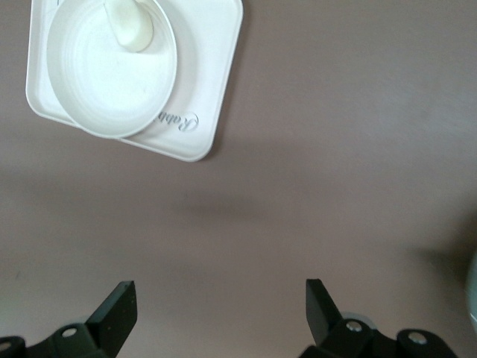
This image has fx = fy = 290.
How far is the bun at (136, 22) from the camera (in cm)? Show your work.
Real size ≈ 5.0 cm
Edge pixels: (112, 29), (151, 18)
Apparent size = sqrt((151 - 112)^2 + (29 - 18)^2) = 41 px
Distance = focal length * real size / apparent size = 290 * 5.0 / 41 = 35.4 cm
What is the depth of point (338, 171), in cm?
34.8
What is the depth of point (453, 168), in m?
0.32
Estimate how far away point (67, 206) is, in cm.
45.5
